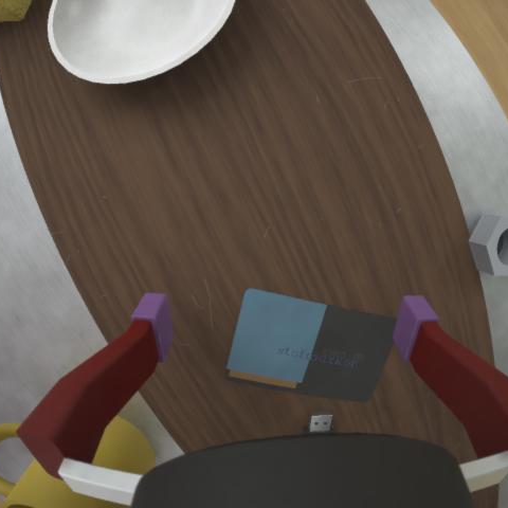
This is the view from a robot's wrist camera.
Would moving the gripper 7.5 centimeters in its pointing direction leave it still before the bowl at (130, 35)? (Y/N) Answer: N
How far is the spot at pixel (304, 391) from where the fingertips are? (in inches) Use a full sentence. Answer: The straight-line distance between the gripper tips and the spot at pixel (304, 391) is 2 inches.
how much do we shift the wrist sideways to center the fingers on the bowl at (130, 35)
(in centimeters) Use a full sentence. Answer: The left-right offset of the bowl at (130, 35) with respect to the end effector is 8 centimeters left.
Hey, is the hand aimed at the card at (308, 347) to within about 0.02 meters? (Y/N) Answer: N
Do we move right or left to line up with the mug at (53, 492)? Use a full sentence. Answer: In this image, the mug at (53, 492) sits on the gripper's left.
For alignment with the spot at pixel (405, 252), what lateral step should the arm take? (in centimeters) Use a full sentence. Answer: To line the gripper up with the spot at pixel (405, 252), it needs to move 6 centimeters right.
